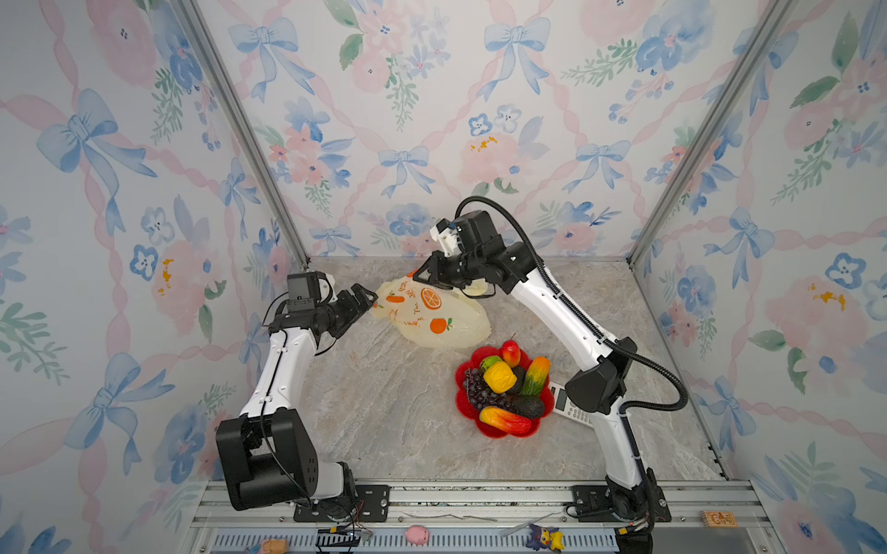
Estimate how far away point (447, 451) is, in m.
0.83
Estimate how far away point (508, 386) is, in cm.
84.1
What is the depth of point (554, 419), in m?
0.88
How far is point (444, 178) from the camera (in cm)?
105.1
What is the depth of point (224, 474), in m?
0.42
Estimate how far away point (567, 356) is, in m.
1.00
